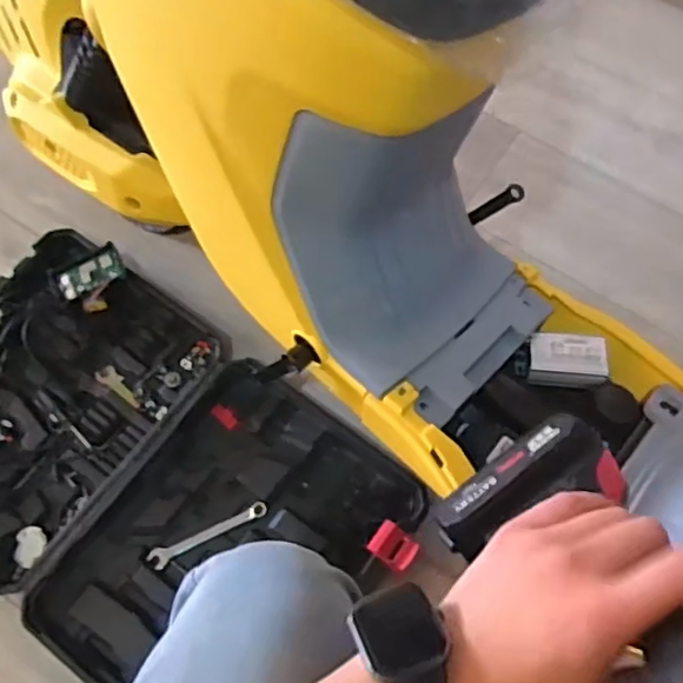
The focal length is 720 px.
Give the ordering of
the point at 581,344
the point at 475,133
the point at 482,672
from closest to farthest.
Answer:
the point at 482,672 < the point at 581,344 < the point at 475,133

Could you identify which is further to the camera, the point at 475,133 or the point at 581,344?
the point at 475,133

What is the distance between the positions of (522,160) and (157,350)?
623 millimetres

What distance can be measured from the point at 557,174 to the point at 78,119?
2.305 ft

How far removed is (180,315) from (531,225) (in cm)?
53.7

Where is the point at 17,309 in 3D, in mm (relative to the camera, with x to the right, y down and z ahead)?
(-430, -43, 958)

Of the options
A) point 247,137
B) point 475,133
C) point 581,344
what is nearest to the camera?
point 247,137

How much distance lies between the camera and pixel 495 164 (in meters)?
1.12

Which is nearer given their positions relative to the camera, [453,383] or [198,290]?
[453,383]

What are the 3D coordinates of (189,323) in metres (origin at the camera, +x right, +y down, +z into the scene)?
(-0.207, -0.025, 0.984)

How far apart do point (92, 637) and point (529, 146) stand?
921 millimetres

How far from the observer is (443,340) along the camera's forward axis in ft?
2.35

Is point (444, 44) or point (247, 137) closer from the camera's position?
point (444, 44)

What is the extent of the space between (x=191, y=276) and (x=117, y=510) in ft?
1.11

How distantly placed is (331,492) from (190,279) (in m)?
0.36

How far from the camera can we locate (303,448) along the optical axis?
938 mm

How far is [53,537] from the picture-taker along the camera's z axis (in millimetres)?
858

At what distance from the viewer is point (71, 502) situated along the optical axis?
89.3 centimetres

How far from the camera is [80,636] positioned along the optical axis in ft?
2.72

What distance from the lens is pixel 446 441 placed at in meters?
0.67

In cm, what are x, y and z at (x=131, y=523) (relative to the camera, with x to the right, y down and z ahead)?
(-25.3, 21.9, 87.2)

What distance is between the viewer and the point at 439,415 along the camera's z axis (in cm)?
69.0

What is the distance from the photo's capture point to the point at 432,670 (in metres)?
0.32
